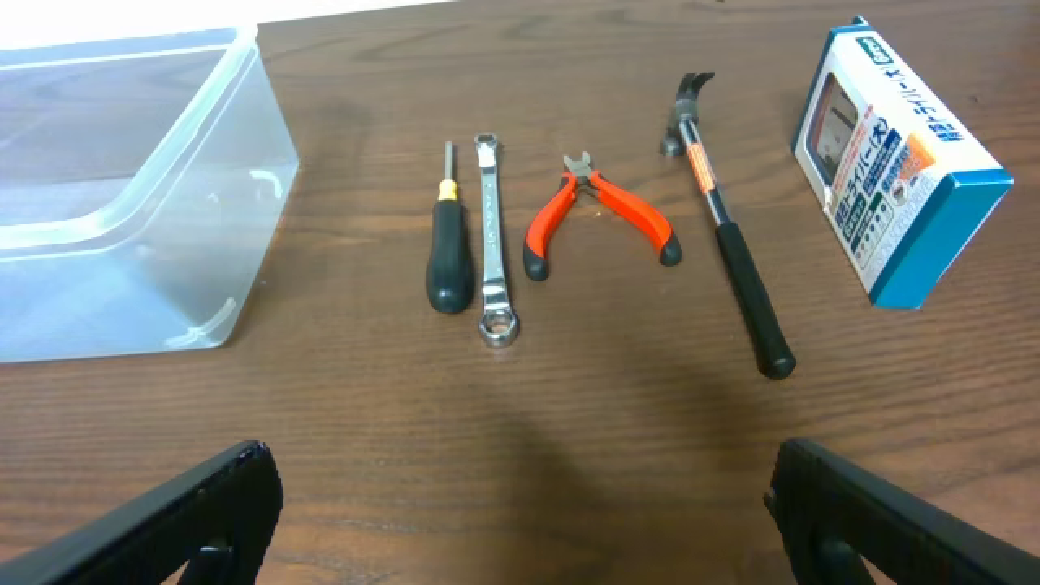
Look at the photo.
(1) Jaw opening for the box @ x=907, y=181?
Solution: ~7 cm
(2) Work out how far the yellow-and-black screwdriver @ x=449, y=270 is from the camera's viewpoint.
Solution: ~27 cm
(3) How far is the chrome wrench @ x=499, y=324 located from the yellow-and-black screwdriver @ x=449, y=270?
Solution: ~4 cm
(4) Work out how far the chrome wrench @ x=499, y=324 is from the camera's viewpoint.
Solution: ~26 cm
